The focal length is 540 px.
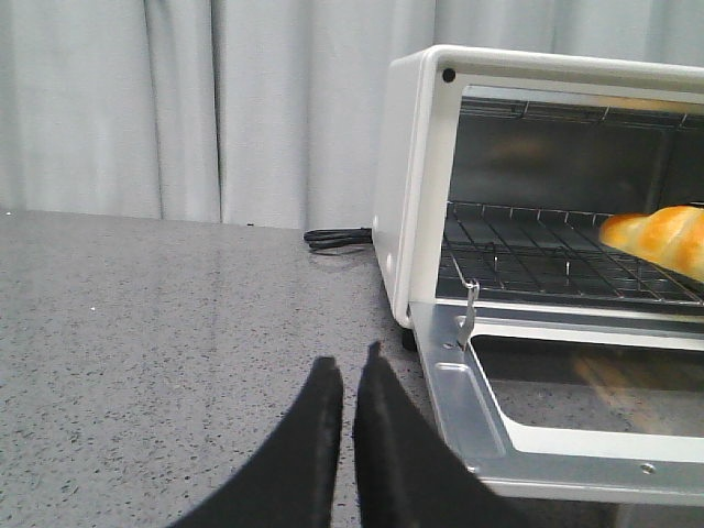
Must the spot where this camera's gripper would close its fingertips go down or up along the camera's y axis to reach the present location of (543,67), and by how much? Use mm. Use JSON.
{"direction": "up", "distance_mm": 132}

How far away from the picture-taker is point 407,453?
76 mm

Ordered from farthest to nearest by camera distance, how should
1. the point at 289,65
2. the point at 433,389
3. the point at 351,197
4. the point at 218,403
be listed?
the point at 351,197
the point at 289,65
the point at 218,403
the point at 433,389

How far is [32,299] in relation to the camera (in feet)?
1.417

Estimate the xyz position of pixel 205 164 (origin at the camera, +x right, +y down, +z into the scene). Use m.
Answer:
(-0.178, -0.094, 0.658)

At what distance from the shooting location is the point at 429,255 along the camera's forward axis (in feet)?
1.154

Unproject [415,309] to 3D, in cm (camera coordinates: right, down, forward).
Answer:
(4.1, 4.4, 35.4)

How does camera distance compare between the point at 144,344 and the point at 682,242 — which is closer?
the point at 682,242

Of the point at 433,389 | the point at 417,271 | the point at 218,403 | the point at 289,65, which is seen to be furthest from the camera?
the point at 289,65

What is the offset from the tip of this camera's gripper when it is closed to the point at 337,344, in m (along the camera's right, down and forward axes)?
(-0.011, 0.041, 0.275)

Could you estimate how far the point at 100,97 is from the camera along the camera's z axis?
2.106 ft

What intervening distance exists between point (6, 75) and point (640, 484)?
732 mm

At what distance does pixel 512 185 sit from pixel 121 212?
18.47 inches

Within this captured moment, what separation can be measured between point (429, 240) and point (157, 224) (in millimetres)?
417

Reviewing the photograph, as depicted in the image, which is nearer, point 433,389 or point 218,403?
point 433,389

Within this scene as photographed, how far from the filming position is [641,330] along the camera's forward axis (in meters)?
0.355

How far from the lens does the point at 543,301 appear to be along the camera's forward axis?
37.7 centimetres

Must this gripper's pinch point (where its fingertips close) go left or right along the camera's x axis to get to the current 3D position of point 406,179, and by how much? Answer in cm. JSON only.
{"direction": "right", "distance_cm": 3.4}

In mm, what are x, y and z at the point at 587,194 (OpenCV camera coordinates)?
(235, -48, 545)

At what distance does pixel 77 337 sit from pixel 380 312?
22.6 centimetres

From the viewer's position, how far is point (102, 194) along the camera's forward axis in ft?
2.216

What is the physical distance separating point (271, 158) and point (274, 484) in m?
0.614

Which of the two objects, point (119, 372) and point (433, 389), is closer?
point (433, 389)

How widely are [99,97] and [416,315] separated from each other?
1.633 ft

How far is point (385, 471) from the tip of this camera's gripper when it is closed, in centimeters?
4.4

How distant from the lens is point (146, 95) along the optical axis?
2.101 ft

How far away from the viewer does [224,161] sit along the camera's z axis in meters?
0.662
